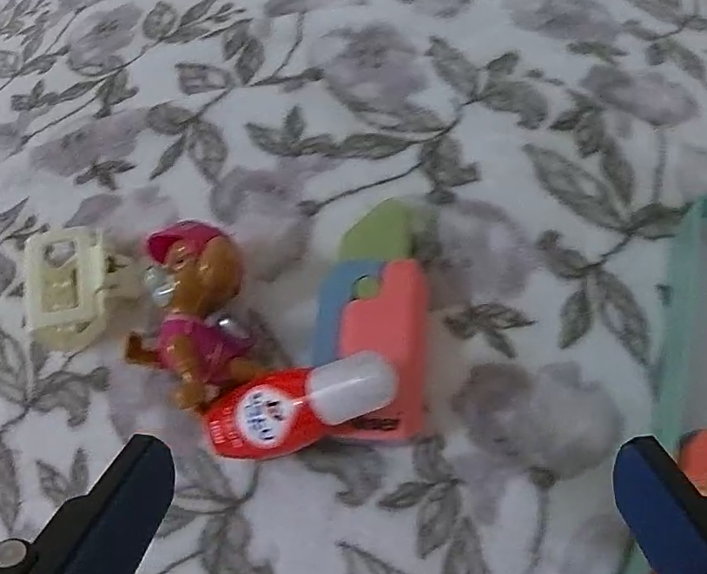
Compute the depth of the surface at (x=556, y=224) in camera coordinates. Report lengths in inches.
Around 8.9 inches.
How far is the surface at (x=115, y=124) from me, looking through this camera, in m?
Close to 0.267 meters.
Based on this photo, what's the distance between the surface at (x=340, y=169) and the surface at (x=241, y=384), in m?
About 0.112 meters.
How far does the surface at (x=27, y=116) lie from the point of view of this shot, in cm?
Close to 29.8 centimeters.
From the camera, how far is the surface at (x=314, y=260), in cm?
Depth: 22.9 centimeters.
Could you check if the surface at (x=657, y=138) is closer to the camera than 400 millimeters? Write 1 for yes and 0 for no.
1
